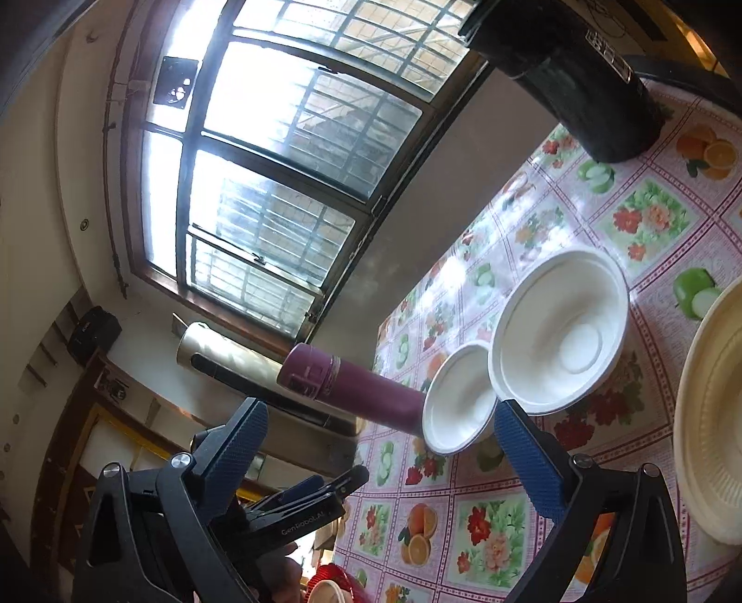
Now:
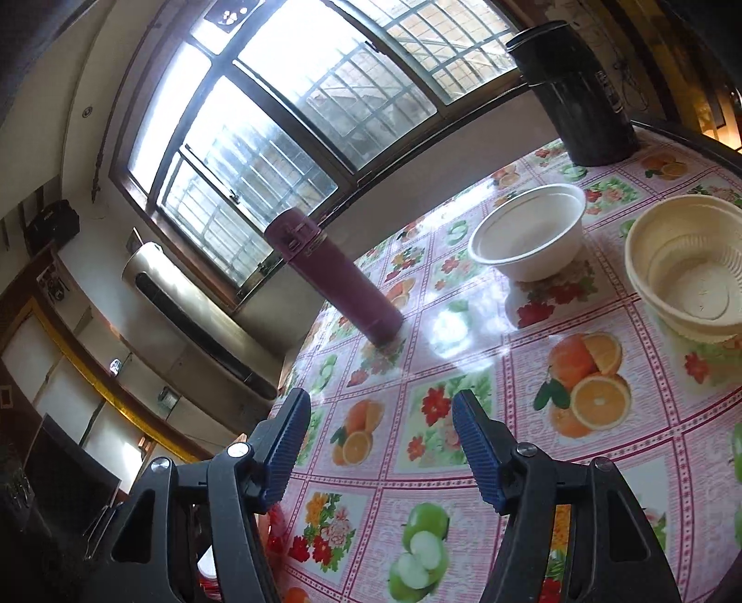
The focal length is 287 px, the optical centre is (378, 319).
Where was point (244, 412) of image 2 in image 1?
[332, 453]
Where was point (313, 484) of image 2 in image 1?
[389, 575]
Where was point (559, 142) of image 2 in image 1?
[566, 129]
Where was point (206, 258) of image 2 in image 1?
[252, 320]
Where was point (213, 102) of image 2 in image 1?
[201, 177]
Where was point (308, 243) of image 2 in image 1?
[322, 384]
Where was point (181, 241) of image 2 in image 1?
[223, 311]
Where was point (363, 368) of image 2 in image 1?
[417, 466]
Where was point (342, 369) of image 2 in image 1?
[399, 462]
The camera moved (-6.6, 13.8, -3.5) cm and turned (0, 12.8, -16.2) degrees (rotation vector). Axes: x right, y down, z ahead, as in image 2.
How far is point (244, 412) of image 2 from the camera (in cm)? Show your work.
Same point in image 1: (332, 453)
Lens distortion: too large to triangulate
Estimated depth: about 205.9 cm
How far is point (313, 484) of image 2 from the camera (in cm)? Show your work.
Same point in image 1: (389, 575)
Lens distortion: too large to triangulate
Estimated depth: about 29.5 cm
